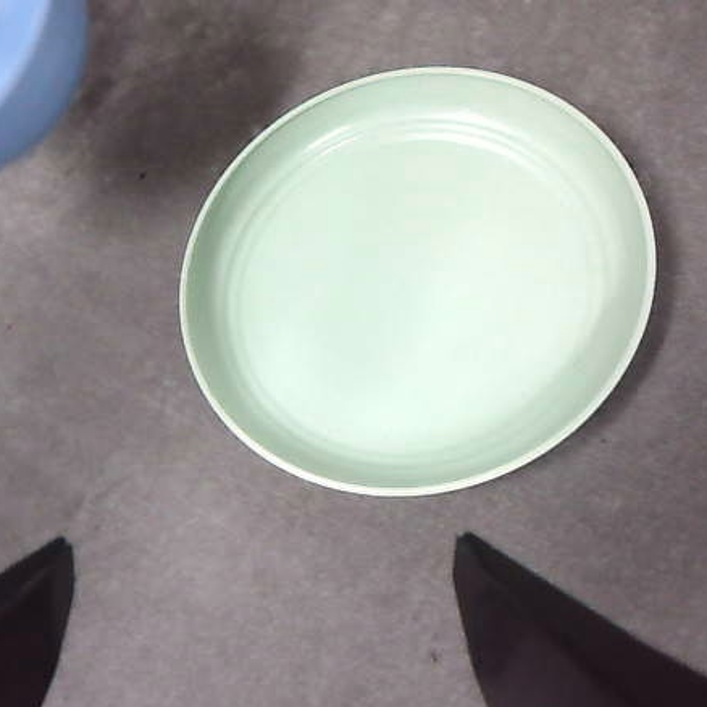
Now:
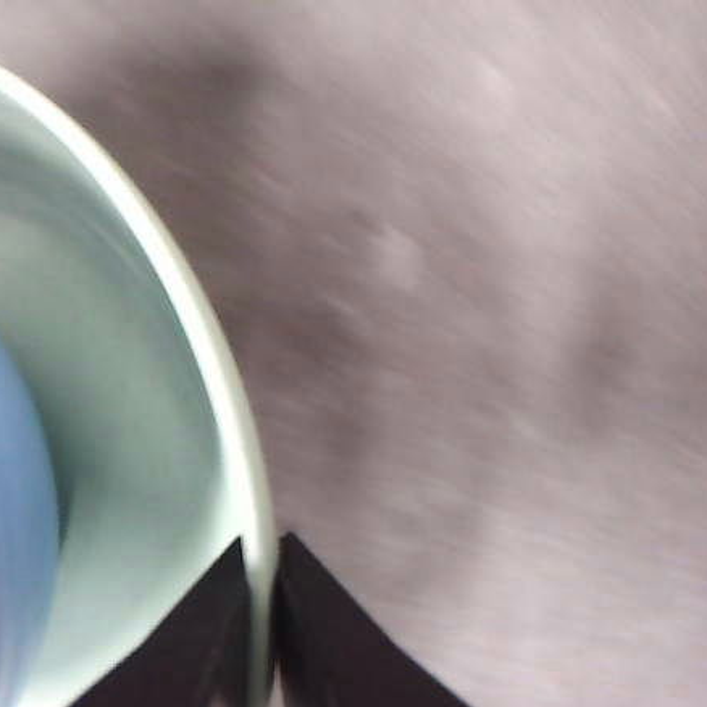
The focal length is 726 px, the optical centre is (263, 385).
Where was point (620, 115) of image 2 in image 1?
out of view
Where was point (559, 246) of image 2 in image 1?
out of view
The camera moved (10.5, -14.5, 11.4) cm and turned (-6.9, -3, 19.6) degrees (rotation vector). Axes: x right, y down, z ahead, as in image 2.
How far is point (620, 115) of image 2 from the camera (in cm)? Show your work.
Same point in image 1: out of view, so can't triangulate
Estimated depth ≈ 16.5 cm
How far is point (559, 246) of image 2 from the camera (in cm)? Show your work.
Same point in image 1: out of view, so can't triangulate
Estimated depth ≈ 16.8 cm
